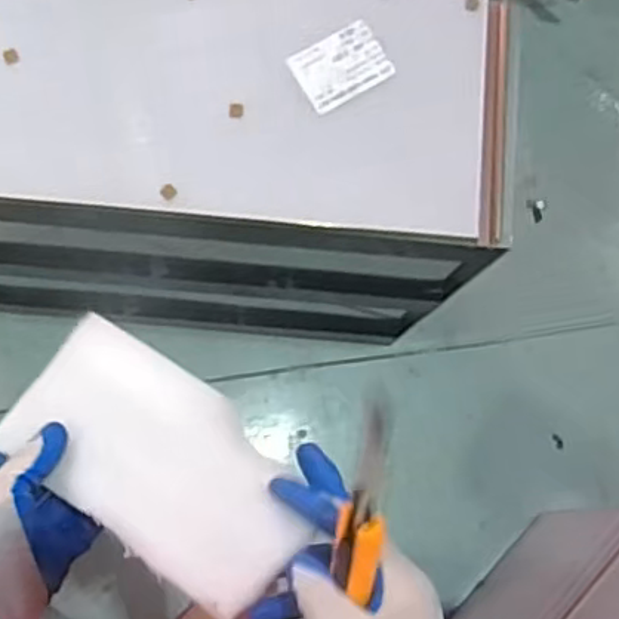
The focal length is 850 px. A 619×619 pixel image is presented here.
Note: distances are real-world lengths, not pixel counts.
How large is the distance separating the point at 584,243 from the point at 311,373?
57.7 cm

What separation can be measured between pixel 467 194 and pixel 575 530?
2.169 feet

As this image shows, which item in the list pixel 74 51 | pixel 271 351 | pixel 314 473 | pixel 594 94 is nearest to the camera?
pixel 314 473

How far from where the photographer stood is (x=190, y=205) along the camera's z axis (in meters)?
0.985

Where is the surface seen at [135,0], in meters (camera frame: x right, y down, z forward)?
(-0.197, -0.339, 0.995)

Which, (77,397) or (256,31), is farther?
(256,31)

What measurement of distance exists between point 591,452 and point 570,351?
18.7 cm

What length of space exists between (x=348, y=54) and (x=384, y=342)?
61.2 cm

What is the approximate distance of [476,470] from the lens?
154.8cm

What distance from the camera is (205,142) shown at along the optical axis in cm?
99.2

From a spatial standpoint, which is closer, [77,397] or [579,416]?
[77,397]

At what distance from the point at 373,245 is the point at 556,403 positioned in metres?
0.701

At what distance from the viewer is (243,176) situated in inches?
39.42

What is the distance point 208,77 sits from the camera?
1.001 metres

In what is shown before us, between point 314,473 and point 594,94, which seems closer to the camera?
point 314,473

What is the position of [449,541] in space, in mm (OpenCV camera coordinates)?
(246, 410, 1493)

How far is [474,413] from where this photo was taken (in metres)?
1.583

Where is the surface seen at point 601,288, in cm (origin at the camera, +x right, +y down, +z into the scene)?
(53.0, -3.0, 164.8)

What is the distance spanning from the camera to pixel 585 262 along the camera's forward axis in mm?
1659

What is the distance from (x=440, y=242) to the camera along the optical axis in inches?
40.60

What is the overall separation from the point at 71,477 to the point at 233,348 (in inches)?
37.75

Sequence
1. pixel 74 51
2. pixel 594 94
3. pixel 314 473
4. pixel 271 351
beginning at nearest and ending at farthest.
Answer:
1. pixel 314 473
2. pixel 74 51
3. pixel 271 351
4. pixel 594 94

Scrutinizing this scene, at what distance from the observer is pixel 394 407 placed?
1.551m
